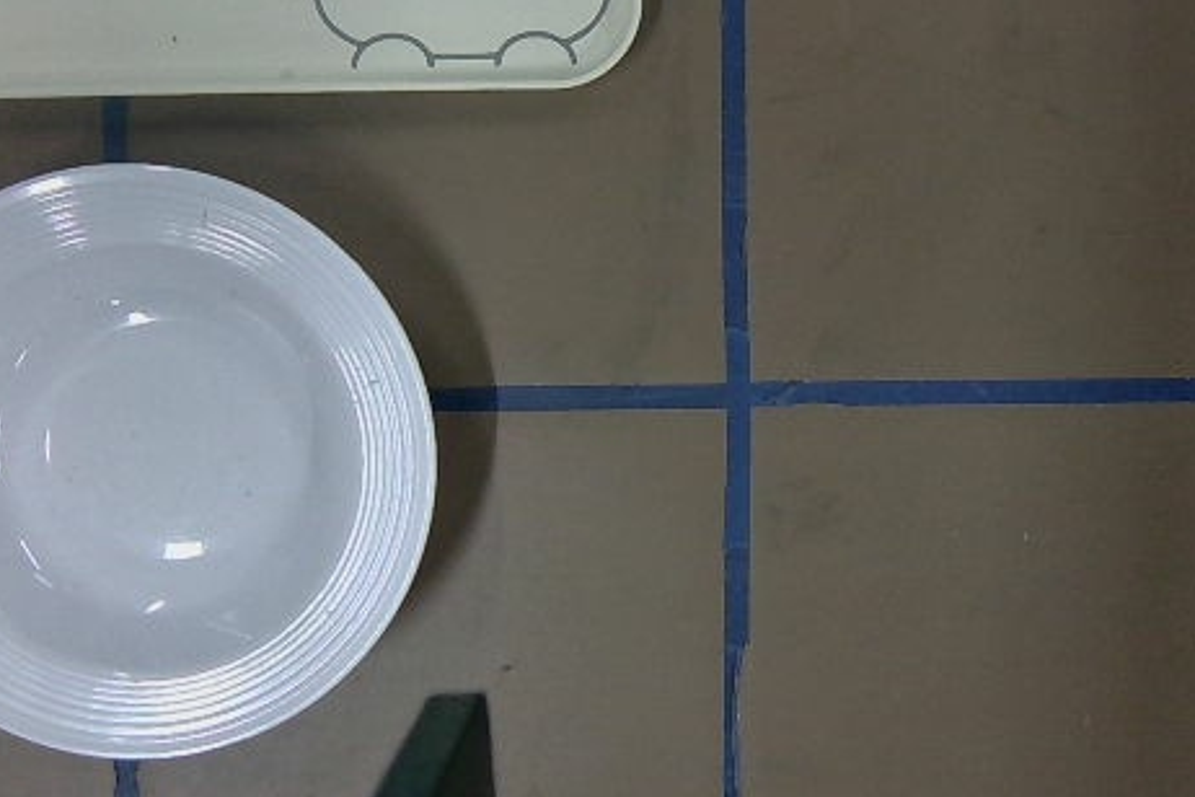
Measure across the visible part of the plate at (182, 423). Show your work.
True size: about 22.0 cm
Edge pixels: (181, 172), (181, 754)
Size in the image = 754 - 172 = 582 px
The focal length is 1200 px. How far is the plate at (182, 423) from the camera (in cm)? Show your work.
Distance from the camera = focal length * true size / size in the image = 1200 * 22.0 / 582 = 45.4 cm
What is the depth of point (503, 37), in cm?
47.5
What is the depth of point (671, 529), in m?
0.49
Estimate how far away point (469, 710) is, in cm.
14.0
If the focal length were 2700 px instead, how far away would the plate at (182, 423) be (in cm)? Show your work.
Distance from the camera = focal length * true size / size in the image = 2700 * 22.0 / 582 = 102.1 cm
